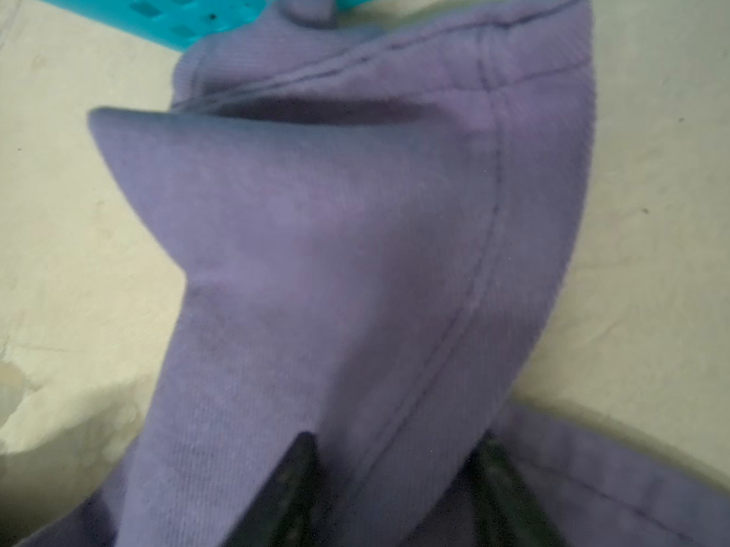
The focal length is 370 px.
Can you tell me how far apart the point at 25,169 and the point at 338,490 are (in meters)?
0.179

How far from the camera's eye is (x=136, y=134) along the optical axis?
10.5cm

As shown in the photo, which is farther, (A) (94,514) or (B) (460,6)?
(A) (94,514)

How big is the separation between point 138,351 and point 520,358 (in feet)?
0.423

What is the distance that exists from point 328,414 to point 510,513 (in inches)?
1.86

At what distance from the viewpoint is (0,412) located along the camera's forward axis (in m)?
0.162

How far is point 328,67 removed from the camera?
0.348 ft

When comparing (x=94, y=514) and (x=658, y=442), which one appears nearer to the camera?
(x=658, y=442)

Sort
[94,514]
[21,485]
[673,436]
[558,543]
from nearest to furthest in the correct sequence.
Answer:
[558,543] → [673,436] → [94,514] → [21,485]

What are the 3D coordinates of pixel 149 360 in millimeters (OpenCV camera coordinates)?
(-75, 28, 140)

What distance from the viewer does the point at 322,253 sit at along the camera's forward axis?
10.2 centimetres

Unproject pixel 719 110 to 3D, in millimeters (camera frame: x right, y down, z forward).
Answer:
(90, -39, 85)

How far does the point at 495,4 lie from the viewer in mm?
94

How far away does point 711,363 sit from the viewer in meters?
0.085

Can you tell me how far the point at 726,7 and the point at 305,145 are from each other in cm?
11.5

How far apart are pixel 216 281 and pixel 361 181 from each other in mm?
54

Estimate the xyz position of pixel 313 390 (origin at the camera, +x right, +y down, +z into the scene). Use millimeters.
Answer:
(-13, 29, 102)

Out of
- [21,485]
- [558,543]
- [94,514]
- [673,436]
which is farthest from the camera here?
[21,485]

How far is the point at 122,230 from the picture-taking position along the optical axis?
14.7 cm

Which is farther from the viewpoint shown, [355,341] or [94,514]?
[94,514]

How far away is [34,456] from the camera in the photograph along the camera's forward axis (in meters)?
0.155

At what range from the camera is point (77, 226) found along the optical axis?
15.4 centimetres

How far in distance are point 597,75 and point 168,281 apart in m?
0.150
